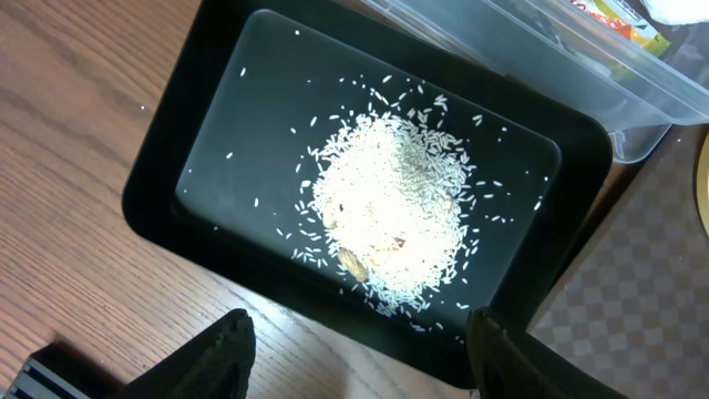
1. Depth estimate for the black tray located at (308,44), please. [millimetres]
258
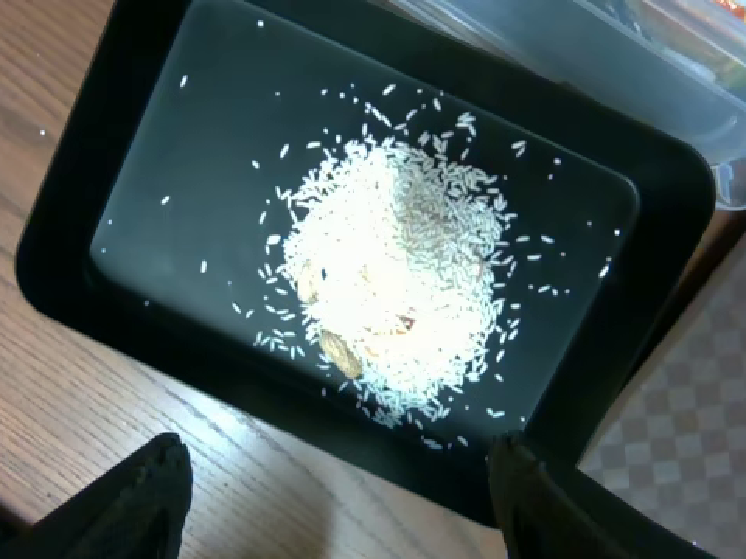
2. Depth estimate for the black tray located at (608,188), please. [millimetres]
248
